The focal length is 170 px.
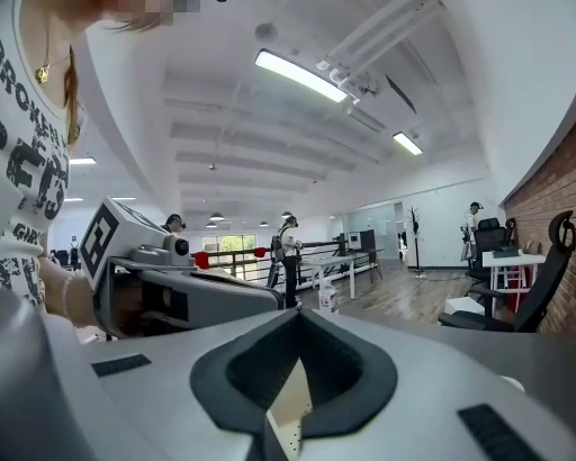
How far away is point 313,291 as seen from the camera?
3.61 m

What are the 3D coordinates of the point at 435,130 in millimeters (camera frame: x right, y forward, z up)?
(3192, 2596, 2179)

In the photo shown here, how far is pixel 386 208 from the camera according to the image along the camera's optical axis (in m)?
4.82

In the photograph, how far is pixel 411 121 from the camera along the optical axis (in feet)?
6.79

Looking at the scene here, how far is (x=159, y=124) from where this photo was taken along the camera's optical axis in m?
2.44

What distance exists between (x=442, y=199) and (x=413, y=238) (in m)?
1.33

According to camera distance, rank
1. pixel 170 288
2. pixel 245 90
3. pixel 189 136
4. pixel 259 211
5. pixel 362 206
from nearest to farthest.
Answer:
1. pixel 170 288
2. pixel 245 90
3. pixel 189 136
4. pixel 362 206
5. pixel 259 211

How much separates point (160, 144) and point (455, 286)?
6.42 meters

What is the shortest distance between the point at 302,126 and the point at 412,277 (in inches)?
168.17

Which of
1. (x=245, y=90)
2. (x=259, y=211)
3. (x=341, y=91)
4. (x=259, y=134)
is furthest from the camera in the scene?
(x=259, y=211)

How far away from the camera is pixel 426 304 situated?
1962 mm

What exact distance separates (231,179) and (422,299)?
20.396 ft

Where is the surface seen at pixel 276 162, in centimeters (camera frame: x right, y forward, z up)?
(-39.2, 518.0, 216.3)

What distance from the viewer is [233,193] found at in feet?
19.83

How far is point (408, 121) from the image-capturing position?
81.25 inches

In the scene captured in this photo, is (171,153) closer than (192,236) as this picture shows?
Yes

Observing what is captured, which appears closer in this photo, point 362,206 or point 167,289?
point 167,289

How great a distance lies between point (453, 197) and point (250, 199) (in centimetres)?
641.6

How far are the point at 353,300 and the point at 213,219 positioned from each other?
5.27m

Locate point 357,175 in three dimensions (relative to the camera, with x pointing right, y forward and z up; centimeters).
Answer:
(242.0, 551.7, 192.5)

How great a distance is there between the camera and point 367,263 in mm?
5111

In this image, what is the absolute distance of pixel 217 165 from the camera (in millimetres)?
4631

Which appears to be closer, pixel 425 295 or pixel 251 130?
pixel 425 295
